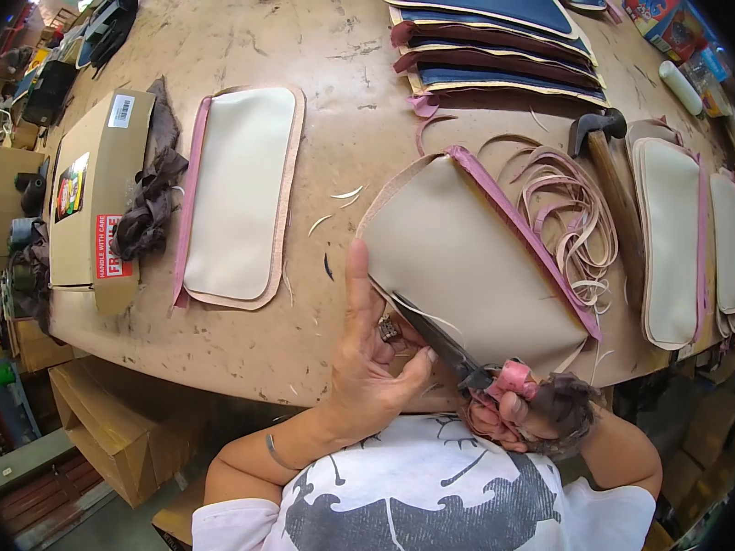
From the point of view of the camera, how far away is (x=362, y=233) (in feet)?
0.565

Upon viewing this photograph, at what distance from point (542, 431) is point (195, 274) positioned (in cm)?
33.0

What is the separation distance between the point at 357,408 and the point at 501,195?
0.180 m

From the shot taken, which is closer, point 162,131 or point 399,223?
point 399,223

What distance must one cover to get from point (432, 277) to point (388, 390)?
78mm

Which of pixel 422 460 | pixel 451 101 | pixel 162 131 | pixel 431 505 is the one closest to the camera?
pixel 431 505

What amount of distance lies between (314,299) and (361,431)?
0.119 meters

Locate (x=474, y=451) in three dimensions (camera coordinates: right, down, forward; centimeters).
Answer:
(8.8, 14.3, 18.5)

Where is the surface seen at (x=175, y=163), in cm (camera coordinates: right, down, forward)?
(-20.9, -12.4, 23.7)

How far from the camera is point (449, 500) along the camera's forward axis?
0.498 ft

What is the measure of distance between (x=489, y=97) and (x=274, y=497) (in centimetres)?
41.5

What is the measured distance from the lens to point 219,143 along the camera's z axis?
0.758ft

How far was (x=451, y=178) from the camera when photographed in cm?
18.1

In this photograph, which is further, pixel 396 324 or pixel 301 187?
pixel 301 187

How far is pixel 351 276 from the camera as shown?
16.2 centimetres

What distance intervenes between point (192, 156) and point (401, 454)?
33.7 cm

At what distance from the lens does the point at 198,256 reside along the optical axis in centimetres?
24.3

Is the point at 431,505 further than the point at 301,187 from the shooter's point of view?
No

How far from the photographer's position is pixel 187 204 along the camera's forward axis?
0.236 m

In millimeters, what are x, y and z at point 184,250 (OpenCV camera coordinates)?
(-185, -26, 241)

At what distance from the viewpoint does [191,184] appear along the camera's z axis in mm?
235

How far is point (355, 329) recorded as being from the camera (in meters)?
0.164

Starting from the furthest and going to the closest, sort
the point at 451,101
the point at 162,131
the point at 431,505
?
the point at 162,131, the point at 451,101, the point at 431,505
